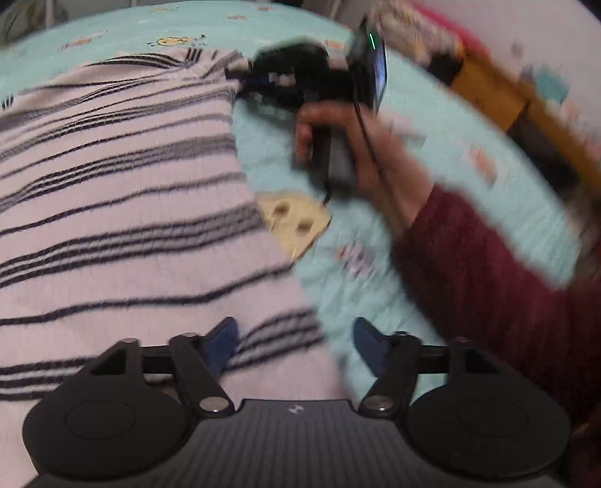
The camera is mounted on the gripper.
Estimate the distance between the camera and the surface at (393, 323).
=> Roughly 19.5 cm from the viewpoint.
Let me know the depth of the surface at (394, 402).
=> Looks like 6.1 cm.
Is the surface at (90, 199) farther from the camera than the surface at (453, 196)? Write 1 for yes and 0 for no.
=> 0
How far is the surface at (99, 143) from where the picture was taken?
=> Roughly 19.6 cm.
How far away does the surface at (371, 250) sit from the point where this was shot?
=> Around 23.0 cm.
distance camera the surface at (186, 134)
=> It's about 22.0 cm away.
